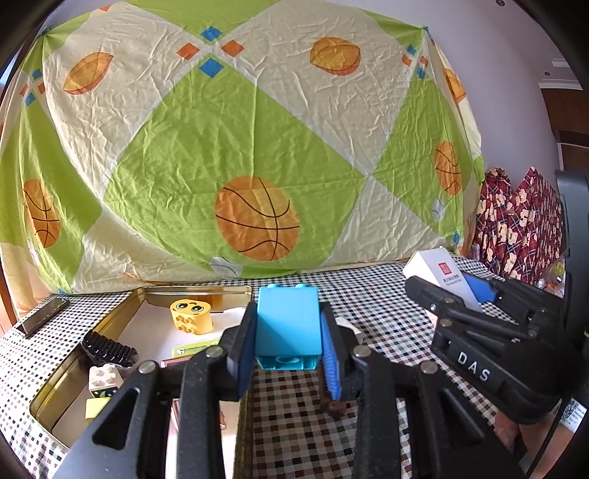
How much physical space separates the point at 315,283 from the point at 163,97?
1.535 feet

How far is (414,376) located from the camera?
0.063 m

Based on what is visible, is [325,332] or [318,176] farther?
[318,176]

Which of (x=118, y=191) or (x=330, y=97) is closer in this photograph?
(x=118, y=191)

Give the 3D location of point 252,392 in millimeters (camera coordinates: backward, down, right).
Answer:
(-189, 138, -35)

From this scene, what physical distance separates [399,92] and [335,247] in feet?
1.421

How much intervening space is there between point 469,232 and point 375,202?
49.0cm

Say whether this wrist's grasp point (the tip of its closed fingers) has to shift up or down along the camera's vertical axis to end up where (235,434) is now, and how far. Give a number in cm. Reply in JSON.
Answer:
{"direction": "down", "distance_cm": 11.1}

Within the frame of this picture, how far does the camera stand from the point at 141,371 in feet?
0.199

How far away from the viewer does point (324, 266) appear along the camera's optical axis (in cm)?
47.5

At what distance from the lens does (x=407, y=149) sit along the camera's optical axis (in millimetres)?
448

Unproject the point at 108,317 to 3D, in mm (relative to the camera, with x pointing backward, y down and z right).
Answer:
(-217, 87, -235)

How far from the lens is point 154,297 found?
12.38 inches

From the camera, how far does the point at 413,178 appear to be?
470mm

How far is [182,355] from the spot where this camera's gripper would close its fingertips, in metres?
0.143

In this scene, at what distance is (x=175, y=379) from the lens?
66 mm

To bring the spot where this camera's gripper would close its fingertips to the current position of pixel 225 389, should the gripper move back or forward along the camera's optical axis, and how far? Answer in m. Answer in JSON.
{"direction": "back", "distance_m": 0.066}

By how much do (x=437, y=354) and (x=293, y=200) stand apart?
1.180 feet

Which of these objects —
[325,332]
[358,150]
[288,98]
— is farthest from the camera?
[358,150]

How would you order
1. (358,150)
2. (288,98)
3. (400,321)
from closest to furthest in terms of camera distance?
1. (400,321)
2. (288,98)
3. (358,150)

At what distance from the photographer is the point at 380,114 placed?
0.411 m

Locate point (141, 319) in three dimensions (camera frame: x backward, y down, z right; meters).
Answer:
(-0.278, 0.103, -0.221)

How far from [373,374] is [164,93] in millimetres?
475

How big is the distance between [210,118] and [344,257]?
0.385 metres

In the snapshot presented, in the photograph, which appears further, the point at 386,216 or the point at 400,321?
the point at 386,216

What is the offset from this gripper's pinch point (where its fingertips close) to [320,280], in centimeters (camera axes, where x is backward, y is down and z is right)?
(-32.5, 2.3, 6.6)

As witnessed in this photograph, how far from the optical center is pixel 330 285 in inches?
16.87
